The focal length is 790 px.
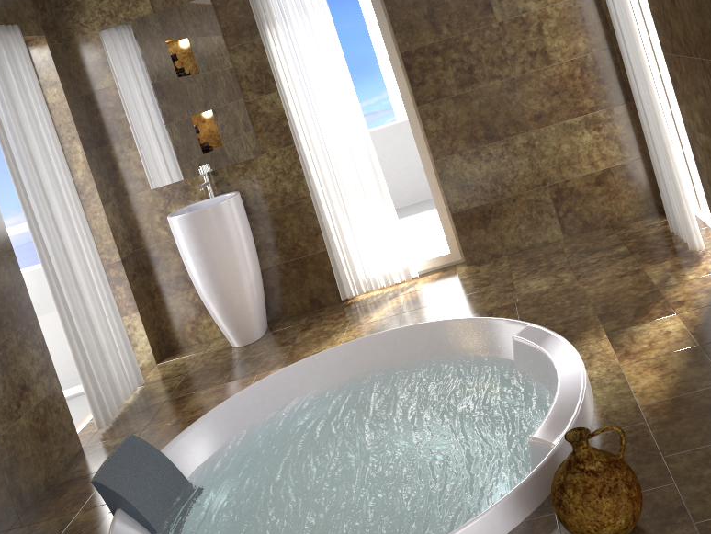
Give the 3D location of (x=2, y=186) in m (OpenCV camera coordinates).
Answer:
(-2.20, -0.51, 5.09)

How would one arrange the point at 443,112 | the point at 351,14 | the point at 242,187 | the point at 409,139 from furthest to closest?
the point at 351,14, the point at 409,139, the point at 242,187, the point at 443,112

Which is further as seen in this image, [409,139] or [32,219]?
[409,139]

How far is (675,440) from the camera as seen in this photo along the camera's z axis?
268 cm

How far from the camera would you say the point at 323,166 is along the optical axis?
5.08 metres

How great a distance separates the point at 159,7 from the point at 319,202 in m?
1.61

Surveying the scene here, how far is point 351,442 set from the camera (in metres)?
3.28

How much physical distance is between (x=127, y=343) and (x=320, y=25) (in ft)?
7.26

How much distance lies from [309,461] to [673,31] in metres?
2.27

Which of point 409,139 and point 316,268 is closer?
point 316,268

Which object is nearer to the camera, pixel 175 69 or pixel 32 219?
pixel 32 219

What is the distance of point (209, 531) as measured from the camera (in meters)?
3.02

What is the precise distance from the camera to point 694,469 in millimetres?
2520

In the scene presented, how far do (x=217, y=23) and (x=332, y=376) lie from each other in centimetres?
238

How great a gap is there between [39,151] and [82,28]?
39.9 inches

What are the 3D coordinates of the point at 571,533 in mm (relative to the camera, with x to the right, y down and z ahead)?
(546, 651, 2159)

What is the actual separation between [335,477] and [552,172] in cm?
260

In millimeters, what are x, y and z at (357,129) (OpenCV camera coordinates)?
(11, -862, 4981)

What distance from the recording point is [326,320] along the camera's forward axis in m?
5.09

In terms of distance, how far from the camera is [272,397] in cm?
383

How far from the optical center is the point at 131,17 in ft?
16.3

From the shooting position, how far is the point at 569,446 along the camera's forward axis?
2.53m

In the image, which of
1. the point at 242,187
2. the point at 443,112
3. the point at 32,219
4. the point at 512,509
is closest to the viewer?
the point at 512,509
